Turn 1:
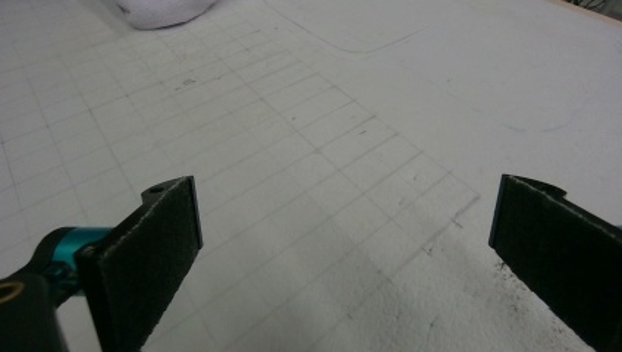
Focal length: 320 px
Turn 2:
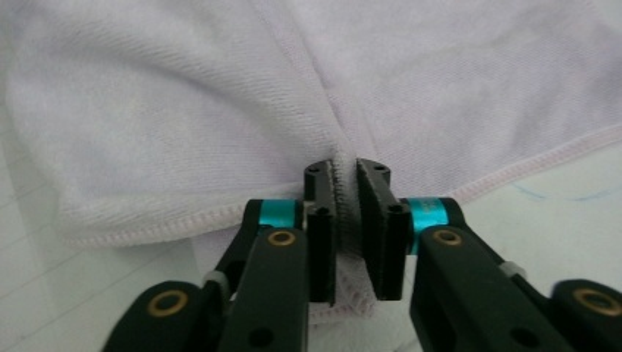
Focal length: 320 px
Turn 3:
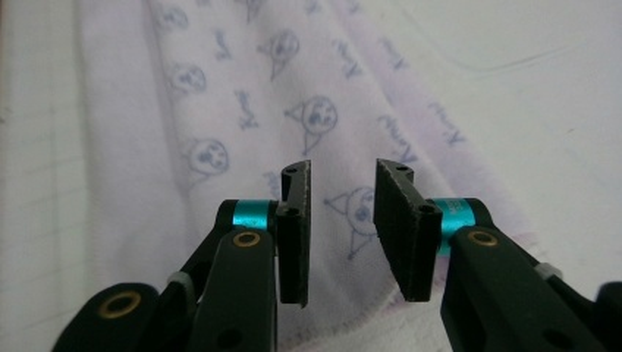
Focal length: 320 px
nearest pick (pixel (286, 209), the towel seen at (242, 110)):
pixel (286, 209)
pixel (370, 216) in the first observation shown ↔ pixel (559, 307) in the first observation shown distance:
0.09 meters
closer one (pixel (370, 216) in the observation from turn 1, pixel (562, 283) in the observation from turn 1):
pixel (562, 283) in the observation from turn 1
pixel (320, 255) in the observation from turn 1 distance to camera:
0.15 meters
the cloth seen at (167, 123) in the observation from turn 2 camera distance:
0.13 meters
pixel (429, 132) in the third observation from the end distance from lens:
0.20 meters
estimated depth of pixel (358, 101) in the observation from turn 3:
0.18 meters
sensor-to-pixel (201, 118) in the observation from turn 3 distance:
0.18 meters
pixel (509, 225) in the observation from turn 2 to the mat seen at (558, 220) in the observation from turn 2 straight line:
0.02 meters
